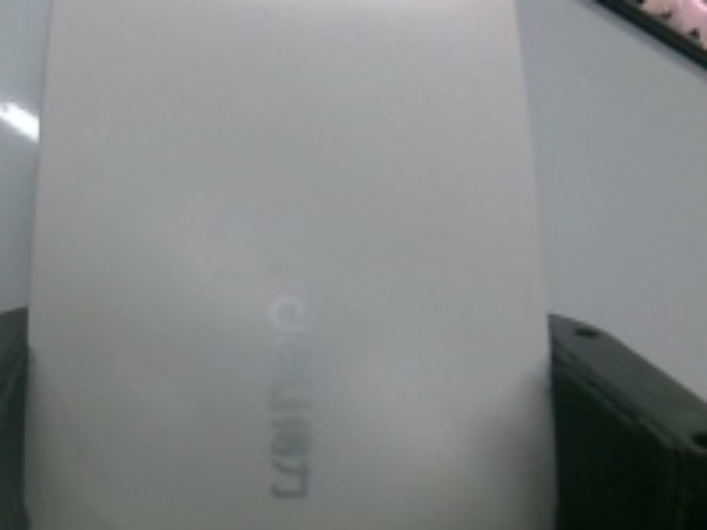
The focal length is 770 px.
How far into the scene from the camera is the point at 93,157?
0.290 ft

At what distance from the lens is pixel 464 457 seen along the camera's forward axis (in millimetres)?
87

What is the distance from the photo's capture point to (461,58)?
0.327 ft

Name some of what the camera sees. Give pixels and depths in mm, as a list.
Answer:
- eraser (288, 404): 84 mm

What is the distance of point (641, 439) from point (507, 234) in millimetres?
28

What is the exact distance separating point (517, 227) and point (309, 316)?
0.088ft

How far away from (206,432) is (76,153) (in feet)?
0.120

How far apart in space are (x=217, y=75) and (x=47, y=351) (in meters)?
0.039

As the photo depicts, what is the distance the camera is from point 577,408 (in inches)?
3.43

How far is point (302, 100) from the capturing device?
95 mm

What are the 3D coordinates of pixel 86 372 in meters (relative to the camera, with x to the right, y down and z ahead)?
(-0.030, 0.012, 0.082)

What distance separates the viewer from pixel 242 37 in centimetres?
9.6

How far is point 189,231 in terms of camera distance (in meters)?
0.087

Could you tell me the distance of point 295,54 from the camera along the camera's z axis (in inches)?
3.79

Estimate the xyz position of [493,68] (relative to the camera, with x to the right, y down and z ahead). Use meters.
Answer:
(0.016, -0.024, 0.100)
